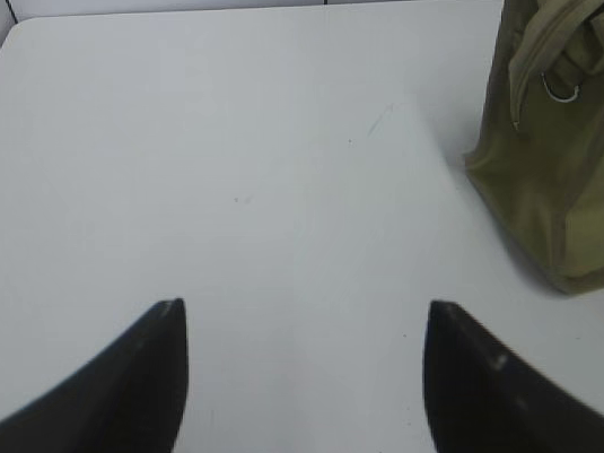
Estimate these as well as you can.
What's the depth of the point at (227, 144) in this frame? Use centimetres.
50.8 centimetres

From where this photo was taken, how far away is the point at (255, 155)? Use centimetres.
49.8 centimetres

Not the pixel distance, the real one: how far is the point at (287, 5) from the point at (227, 144)? Use centimetres.
27.8 centimetres

Determine whether the point at (287, 5) is positioned at a distance of less than 95 centimetres from the camera. Reply YES or NO.
YES

